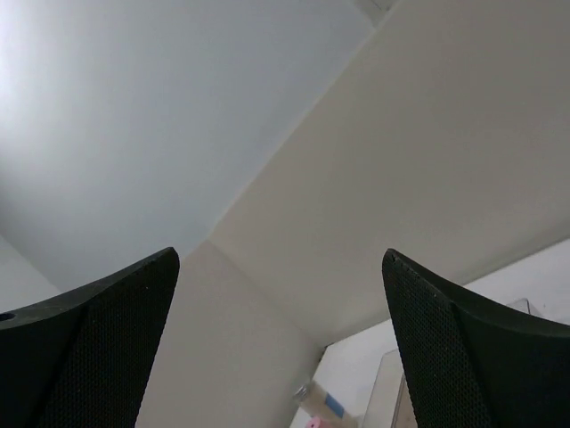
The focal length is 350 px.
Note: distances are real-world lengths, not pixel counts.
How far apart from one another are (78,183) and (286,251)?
0.957 m

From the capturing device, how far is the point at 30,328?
0.068m

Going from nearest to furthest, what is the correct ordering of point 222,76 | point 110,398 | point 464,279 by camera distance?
point 110,398 < point 464,279 < point 222,76

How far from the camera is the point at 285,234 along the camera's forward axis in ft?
3.335

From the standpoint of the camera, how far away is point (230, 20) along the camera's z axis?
890 millimetres

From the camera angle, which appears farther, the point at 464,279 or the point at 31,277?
the point at 31,277

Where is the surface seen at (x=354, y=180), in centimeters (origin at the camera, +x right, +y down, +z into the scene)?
(14.6, -7.4, 83.5)

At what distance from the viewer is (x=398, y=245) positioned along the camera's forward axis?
877 mm

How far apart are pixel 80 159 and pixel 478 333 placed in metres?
1.555

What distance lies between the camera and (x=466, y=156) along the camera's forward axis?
703 mm

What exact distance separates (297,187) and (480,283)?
1.583 ft

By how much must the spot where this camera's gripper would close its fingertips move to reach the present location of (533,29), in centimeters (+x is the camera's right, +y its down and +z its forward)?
(39.8, -31.4, 41.3)

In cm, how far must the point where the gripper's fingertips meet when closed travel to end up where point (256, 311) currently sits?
105.5

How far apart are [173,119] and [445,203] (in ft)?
2.713

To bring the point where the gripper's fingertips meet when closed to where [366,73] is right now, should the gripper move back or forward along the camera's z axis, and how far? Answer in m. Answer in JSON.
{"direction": "forward", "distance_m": 0.554}

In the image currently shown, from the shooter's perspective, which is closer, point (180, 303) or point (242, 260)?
point (180, 303)

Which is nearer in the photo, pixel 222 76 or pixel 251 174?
pixel 222 76

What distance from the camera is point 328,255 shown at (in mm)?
990

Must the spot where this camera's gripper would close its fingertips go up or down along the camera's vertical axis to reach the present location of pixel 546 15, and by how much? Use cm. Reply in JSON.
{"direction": "up", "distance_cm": 32.8}

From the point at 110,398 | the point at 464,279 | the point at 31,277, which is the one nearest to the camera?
the point at 110,398

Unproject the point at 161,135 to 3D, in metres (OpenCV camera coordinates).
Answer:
(-0.428, -0.246, 1.137)

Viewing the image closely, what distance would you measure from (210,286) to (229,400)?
331 millimetres

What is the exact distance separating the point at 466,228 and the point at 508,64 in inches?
13.59

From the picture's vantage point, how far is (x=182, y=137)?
1107mm

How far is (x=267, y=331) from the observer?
3.728 ft

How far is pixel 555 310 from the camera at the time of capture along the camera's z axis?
556 mm

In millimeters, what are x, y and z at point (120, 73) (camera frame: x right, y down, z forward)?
(-545, -436, 1096)
